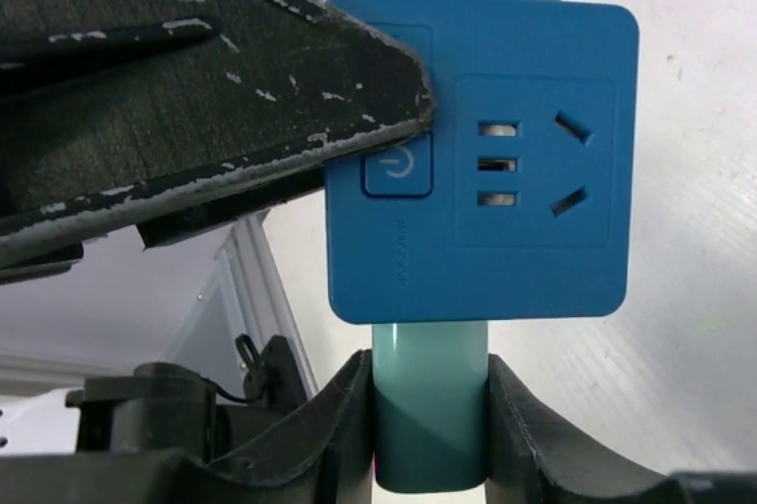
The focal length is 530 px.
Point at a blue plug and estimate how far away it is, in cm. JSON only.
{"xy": [492, 219], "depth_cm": 9.6}
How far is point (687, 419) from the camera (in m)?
0.220
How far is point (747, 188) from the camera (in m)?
0.222
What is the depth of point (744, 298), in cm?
21.4
